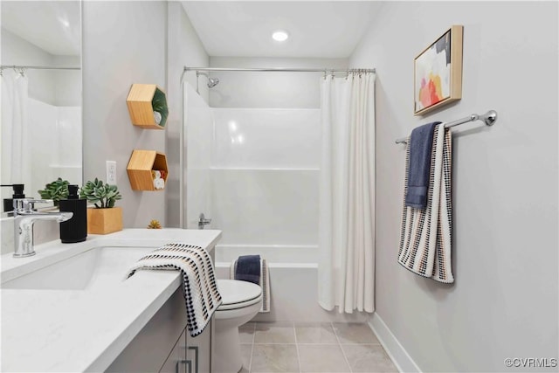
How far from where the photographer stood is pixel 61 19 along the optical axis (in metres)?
1.13

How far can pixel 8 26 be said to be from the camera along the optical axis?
0.88 metres

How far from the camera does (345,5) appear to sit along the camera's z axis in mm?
2270

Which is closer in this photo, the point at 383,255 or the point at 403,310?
the point at 403,310

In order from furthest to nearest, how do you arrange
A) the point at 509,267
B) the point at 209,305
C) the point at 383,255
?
the point at 383,255
the point at 509,267
the point at 209,305

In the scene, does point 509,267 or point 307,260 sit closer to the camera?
point 509,267

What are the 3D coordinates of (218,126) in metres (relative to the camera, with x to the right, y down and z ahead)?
(-0.67, -0.66, 3.34)

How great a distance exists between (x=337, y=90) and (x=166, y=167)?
1373 millimetres

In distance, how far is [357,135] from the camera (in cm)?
227

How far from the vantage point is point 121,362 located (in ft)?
1.79

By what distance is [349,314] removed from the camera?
94.3 inches

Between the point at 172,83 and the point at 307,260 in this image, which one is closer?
the point at 172,83

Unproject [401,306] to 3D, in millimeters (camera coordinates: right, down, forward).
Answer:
(744, 731, 1852)

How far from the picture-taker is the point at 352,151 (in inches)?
89.1

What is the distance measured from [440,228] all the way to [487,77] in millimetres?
623

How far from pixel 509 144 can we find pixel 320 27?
203 cm

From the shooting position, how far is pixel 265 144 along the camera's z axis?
3.38 metres

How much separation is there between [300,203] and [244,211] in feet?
2.07

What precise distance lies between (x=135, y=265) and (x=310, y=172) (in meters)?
2.67

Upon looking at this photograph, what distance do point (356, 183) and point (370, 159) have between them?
205 mm

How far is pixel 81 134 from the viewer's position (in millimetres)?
1266

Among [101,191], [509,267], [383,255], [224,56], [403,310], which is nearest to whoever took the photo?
[509,267]

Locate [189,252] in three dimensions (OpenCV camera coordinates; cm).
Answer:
(-25, 18, 84)
